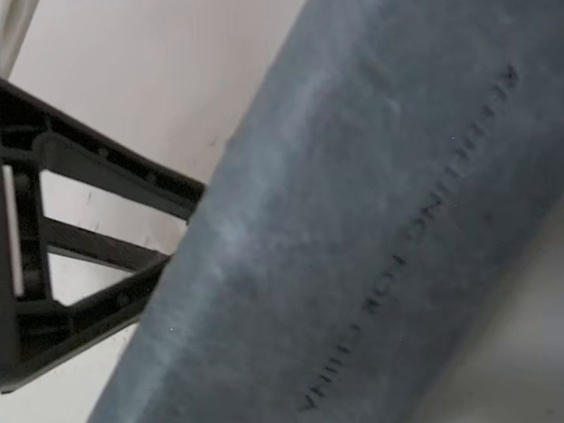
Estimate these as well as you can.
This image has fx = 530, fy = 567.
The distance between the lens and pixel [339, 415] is 11.0 centimetres.
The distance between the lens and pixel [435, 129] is 10.3 centimetres.
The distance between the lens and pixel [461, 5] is 10.0 centimetres.
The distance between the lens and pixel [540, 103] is 11.5 centimetres.
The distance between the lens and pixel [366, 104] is 9.5 centimetres.
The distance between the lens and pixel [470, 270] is 11.8 centimetres.
